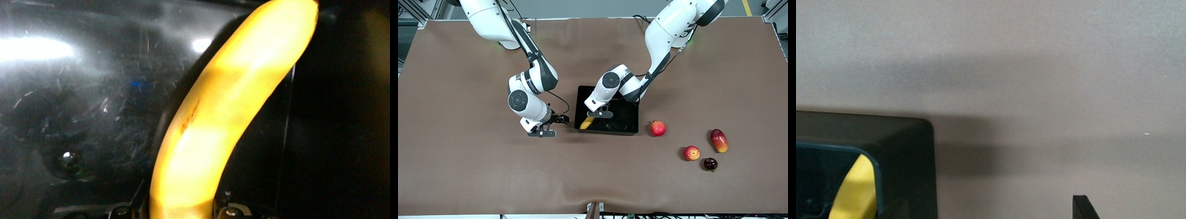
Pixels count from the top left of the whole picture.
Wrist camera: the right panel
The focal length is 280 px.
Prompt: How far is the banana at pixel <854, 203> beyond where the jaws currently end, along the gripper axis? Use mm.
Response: 52 millimeters.

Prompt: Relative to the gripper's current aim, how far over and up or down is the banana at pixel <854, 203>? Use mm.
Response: 112 millimeters left; 28 millimeters down.

